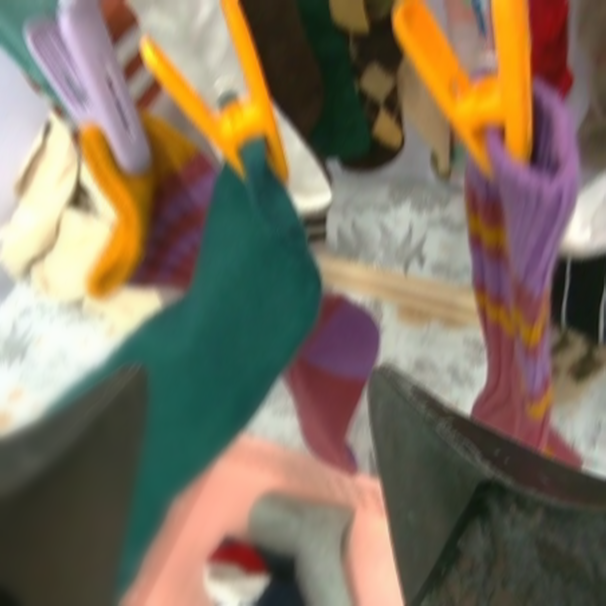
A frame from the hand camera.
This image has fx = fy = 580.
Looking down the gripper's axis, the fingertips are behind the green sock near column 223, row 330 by 4 cm.
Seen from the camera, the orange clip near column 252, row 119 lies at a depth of 18 cm.
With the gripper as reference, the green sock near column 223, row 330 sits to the left.
